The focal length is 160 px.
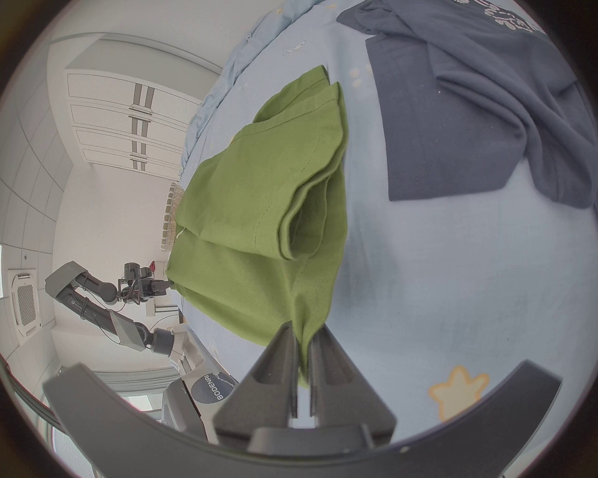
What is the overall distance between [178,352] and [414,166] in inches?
24.54

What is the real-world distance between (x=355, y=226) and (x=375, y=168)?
0.128 ft

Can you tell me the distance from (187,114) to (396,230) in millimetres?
1785

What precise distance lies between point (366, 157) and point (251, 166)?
11.5 cm

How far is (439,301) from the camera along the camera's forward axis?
0.06 meters

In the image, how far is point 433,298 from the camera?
62 mm

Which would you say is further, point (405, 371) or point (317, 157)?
point (317, 157)

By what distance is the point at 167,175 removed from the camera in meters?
1.85

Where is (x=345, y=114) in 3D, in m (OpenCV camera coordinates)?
(0.035, -0.093, 0.099)

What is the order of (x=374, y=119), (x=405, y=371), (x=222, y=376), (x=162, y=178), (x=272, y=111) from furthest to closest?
(x=162, y=178) → (x=222, y=376) → (x=272, y=111) → (x=374, y=119) → (x=405, y=371)

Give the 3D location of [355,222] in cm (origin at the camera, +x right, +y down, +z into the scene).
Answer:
(3.6, -1.0, 9.6)

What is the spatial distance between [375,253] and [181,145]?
84.11 inches

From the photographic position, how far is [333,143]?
9.5 centimetres

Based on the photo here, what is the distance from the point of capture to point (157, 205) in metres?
2.05

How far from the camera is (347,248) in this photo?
9.8 cm

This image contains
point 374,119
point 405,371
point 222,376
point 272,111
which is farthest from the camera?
point 222,376

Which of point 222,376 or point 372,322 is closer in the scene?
point 372,322

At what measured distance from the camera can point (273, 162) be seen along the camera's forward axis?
0.439 ft

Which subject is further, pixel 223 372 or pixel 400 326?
pixel 223 372

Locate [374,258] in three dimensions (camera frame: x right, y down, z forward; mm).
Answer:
(43, 11, 87)

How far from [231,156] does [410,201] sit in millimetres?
206

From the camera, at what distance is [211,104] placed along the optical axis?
0.58 metres

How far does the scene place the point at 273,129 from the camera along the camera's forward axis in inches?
5.58
